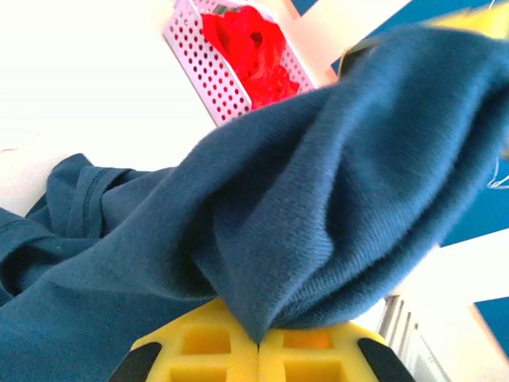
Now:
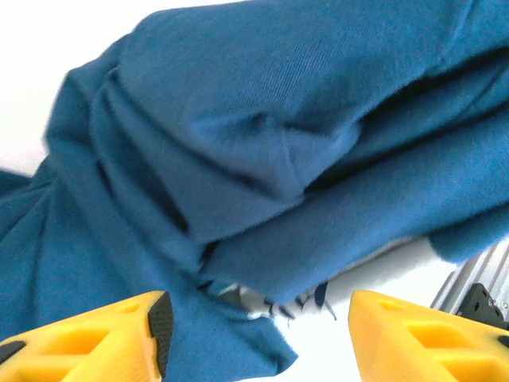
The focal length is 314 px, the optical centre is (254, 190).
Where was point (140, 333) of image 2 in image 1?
on the gripper
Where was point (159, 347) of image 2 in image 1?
on the gripper
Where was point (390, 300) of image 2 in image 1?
on the gripper
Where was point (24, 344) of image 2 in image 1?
on the gripper
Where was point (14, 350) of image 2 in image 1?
on the gripper
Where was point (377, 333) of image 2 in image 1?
on the gripper
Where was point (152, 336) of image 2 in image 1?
on the gripper
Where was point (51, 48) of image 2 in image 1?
out of view
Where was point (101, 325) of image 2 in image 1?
on the gripper
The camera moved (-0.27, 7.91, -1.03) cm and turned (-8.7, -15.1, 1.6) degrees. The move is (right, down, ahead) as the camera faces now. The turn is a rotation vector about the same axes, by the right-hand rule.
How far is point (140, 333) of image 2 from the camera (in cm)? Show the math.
Same point in image 1: it moves with the camera, so can't triangulate
Depth by eye ≈ 7.2 cm
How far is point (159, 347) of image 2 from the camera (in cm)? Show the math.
Same point in image 1: it moves with the camera, so can't triangulate
Depth by eye ≈ 8.5 cm
